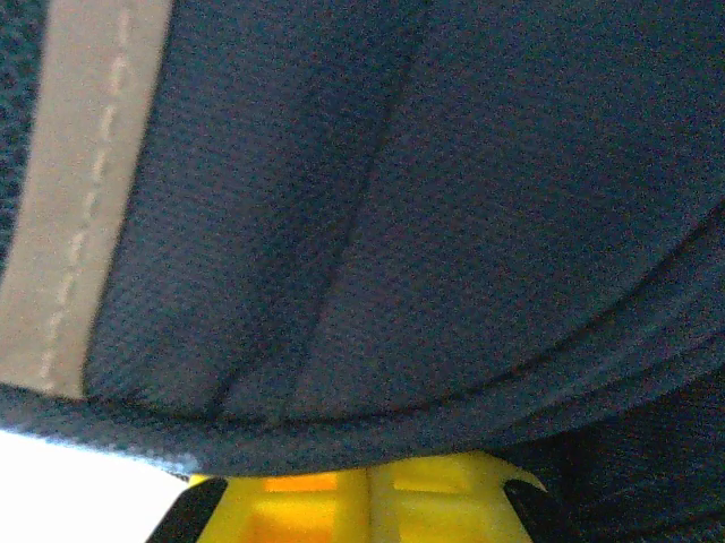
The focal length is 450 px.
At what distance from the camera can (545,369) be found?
2.27 inches

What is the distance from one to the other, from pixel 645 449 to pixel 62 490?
221 millimetres

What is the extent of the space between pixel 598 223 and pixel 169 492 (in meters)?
0.18

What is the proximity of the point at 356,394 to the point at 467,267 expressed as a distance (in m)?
0.02

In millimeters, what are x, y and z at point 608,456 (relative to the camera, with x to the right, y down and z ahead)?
(45, 34, 80)

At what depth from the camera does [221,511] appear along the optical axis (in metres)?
0.06

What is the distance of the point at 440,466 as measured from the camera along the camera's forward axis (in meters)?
0.07

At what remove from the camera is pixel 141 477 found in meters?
0.17

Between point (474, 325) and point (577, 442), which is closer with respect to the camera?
point (474, 325)

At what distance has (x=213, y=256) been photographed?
0.174 feet

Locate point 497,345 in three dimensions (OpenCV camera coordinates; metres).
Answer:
(0.018, 0.010, 0.057)

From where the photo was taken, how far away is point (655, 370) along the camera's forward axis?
0.06 m

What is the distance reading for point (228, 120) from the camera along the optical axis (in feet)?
0.16

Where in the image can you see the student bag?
[431,225]

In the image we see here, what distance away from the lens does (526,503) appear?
5.8cm
